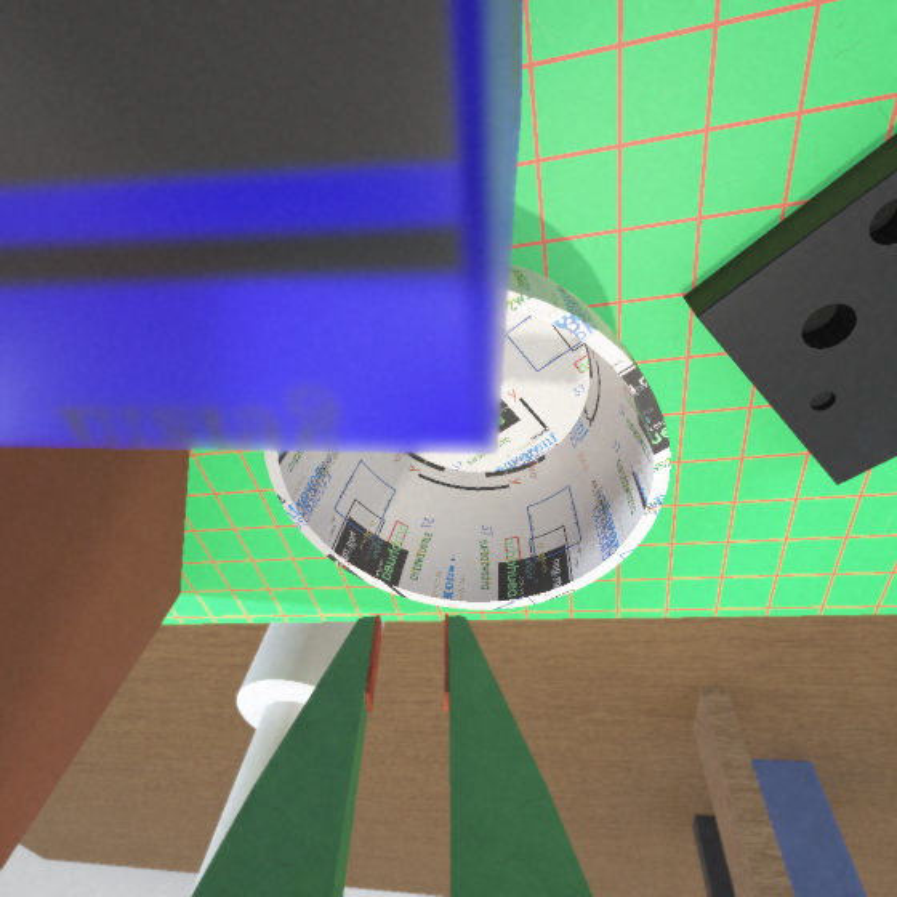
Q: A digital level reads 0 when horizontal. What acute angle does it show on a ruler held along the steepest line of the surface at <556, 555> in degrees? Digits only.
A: 84
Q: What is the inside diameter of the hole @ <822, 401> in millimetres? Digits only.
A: 8
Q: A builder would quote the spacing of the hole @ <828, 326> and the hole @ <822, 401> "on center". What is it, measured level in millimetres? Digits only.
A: 29
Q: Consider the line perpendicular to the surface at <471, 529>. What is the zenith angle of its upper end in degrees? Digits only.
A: 78
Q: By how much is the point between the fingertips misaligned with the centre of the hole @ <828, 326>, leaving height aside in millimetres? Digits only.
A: 135
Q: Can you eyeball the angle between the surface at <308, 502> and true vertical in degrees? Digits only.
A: 4
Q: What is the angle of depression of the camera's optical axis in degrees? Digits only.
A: 53
